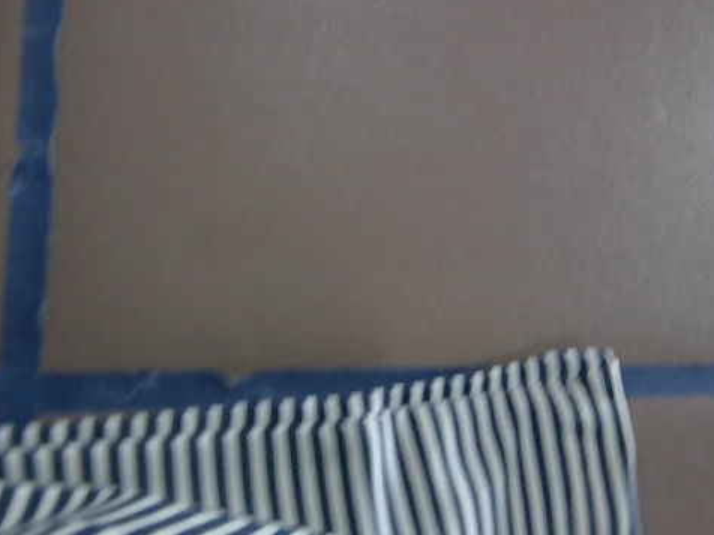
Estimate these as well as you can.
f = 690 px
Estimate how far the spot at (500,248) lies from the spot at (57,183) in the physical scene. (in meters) Roughly 0.13 metres.
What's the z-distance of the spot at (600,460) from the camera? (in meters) Roughly 0.21 metres.
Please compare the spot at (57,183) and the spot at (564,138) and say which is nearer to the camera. The spot at (57,183).
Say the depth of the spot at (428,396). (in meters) Roughly 0.20 metres.
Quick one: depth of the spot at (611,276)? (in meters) Roughly 0.23 metres.
